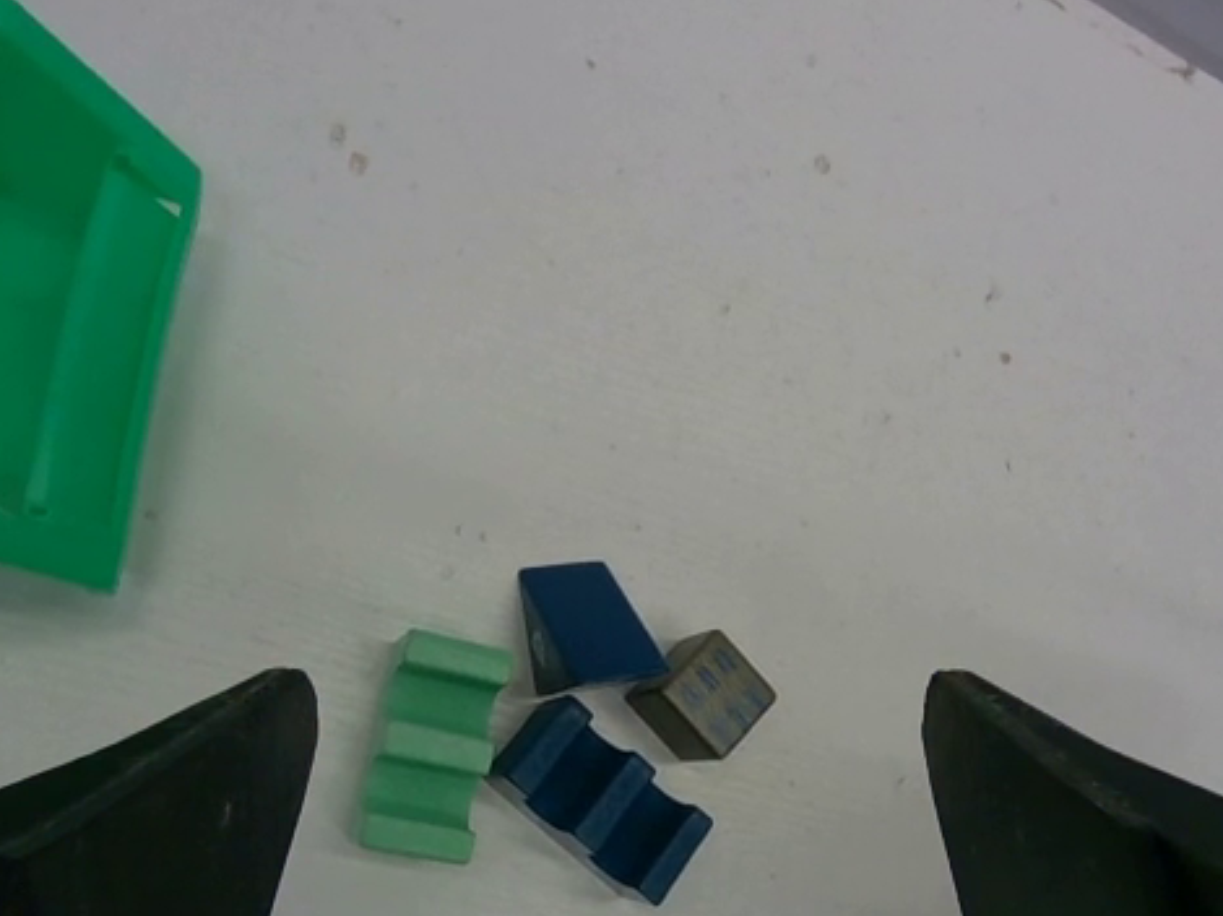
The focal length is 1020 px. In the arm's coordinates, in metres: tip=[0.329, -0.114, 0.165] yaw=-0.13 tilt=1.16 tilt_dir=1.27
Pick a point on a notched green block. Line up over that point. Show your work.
Notched green block: at (430, 761)
Where the gripper would land: (432, 804)
Error right in the picture ≈ -0.002 m
Error up in the picture ≈ 0.011 m
Picture right, in the arm's axes = (cos(yaw), sin(yaw)) = (cos(-0.13), sin(-0.13)) = (0.992, -0.130)
Picture up, in the arm's axes = (-sin(yaw), cos(yaw)) = (0.130, 0.992)
Move = error right × picture right + error up × picture up = -0.002 × (0.992, -0.130) + 0.011 × (0.130, 0.992) = (-0.001, 0.011) m
Goal = tip + move = (0.329, -0.114) + (-0.001, 0.011) = (0.328, -0.103) m
Distance to move = √((-0.001)² + 0.011²) = 0.011 m
Lined up before moving (within 0.02 m)? 0.011 < 0.02, so yes
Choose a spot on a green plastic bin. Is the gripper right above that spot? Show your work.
Green plastic bin: at (3, 214)
Where the gripper would land: (432, 804)
Error right in the picture ≈ -0.128 m
Error up in the picture ≈ 0.157 m
Picture right, in the arm's axes = (cos(yaw), sin(yaw)) = (cos(-0.13), sin(-0.13)) = (0.992, -0.130)
Picture up, in the arm's axes = (-sin(yaw), cos(yaw)) = (0.130, 0.992)
Move = error right × picture right + error up × picture up = -0.128 × (0.992, -0.130) + 0.157 × (0.130, 0.992) = (-0.107, 0.172) m
Goal = tip + move = (0.329, -0.114) + (-0.107, 0.172) = (0.222, 0.058) m
Distance to move = √((-0.107)² + 0.172²) = 0.203 m
Lined up (within 0.02 m)? 0.203 ≥ 0.02, so no
